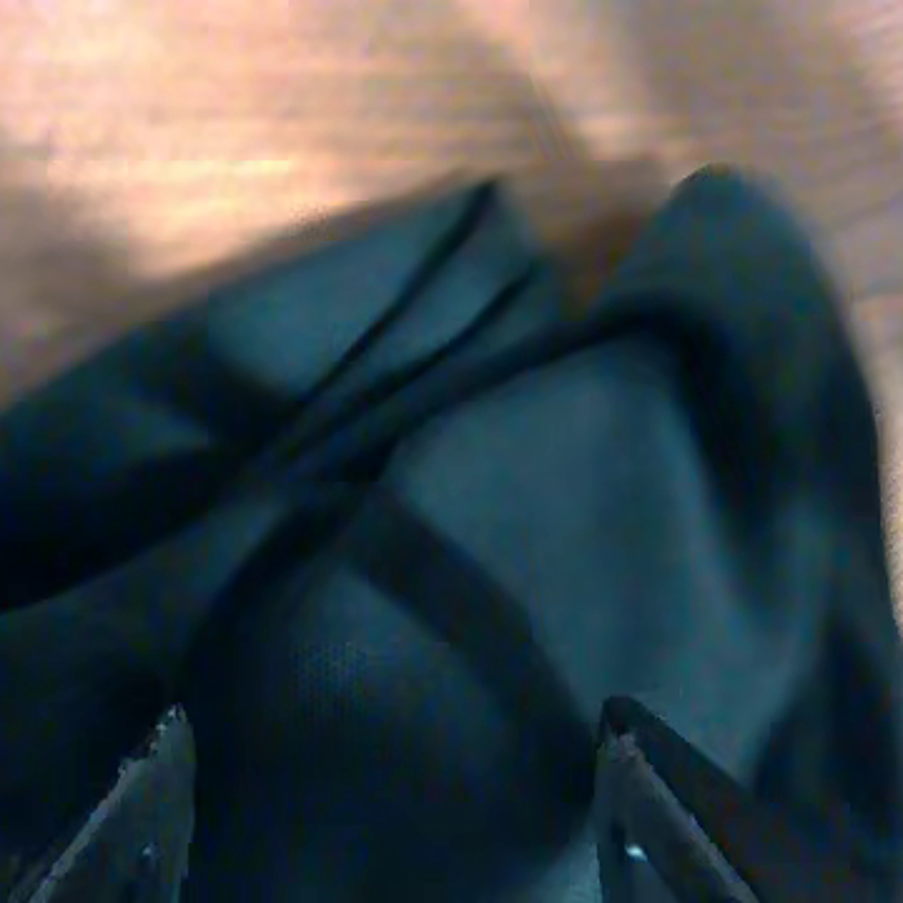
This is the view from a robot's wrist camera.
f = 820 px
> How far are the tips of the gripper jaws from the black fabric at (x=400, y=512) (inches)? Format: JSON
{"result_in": 2.0}
